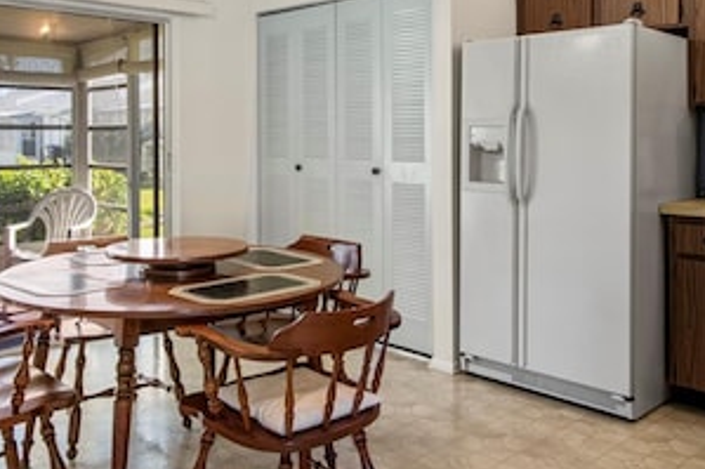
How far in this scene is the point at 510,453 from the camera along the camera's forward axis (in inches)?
123

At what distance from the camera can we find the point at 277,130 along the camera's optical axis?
4979mm

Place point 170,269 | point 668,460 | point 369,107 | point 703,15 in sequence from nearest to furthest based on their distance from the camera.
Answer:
point 170,269 → point 668,460 → point 703,15 → point 369,107

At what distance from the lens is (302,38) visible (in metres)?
4.71

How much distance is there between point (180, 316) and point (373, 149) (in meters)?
2.51

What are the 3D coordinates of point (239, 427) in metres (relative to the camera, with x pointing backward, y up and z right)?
(-2.11, -0.54, -0.33)

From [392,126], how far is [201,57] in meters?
1.48

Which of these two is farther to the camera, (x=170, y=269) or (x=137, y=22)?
(x=137, y=22)

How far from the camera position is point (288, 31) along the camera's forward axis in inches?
189

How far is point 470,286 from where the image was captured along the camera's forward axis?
3.99m

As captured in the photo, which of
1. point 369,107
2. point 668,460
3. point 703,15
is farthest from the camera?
point 369,107

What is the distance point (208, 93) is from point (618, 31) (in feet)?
8.73

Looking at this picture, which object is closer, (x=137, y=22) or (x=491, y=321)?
(x=491, y=321)

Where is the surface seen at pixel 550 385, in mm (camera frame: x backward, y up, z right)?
(-3750, -719, 937)

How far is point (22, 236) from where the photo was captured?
456 centimetres

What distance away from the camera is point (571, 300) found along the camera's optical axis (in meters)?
3.61

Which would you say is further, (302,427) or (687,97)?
(687,97)

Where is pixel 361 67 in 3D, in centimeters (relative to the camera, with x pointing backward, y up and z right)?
(-440, 100, 4)

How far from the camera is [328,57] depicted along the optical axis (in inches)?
180

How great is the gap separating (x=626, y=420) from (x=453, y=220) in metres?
1.25

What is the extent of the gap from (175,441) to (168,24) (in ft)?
9.25

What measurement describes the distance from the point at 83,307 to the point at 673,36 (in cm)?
301

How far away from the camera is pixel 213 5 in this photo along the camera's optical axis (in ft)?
15.8
